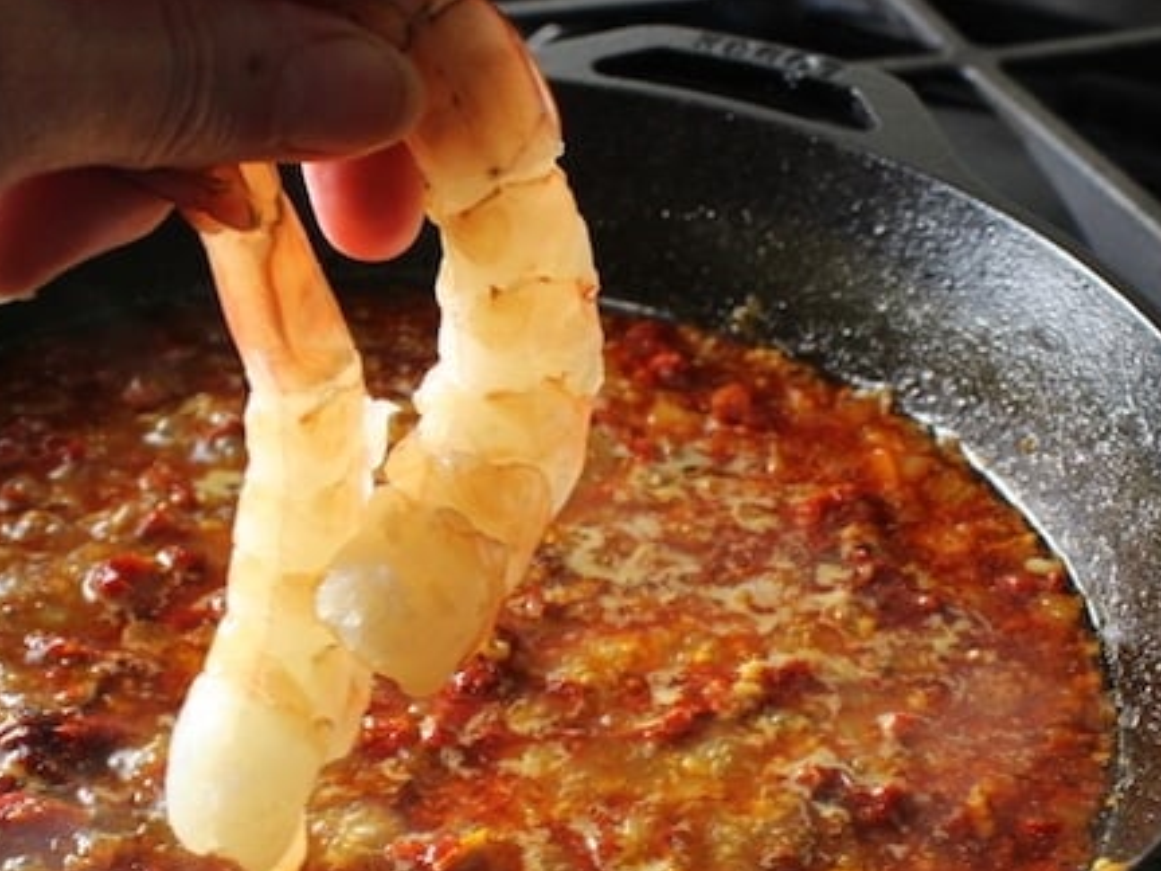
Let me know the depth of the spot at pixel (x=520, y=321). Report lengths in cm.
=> 44.8
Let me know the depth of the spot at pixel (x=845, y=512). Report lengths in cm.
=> 54.7
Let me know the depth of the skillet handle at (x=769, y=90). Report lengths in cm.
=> 63.1
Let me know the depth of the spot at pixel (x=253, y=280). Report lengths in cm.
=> 43.4
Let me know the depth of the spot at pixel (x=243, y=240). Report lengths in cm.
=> 43.0
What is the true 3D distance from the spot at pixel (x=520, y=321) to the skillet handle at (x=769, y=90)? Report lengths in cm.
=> 20.1
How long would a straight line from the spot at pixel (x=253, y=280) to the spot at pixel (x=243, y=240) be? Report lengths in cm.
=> 0.7
